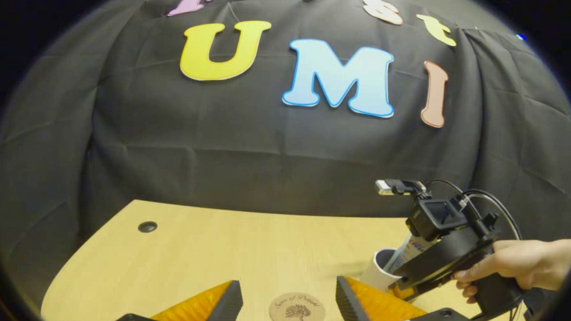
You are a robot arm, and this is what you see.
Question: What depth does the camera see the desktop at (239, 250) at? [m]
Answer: about 0.433 metres

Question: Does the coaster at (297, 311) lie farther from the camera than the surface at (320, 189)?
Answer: no

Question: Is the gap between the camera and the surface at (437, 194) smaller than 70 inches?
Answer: yes

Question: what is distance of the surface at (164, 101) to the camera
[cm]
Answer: about 68.0 centimetres

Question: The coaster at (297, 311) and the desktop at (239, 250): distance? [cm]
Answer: about 22.7 centimetres

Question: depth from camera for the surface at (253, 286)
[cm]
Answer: about 31.3 centimetres

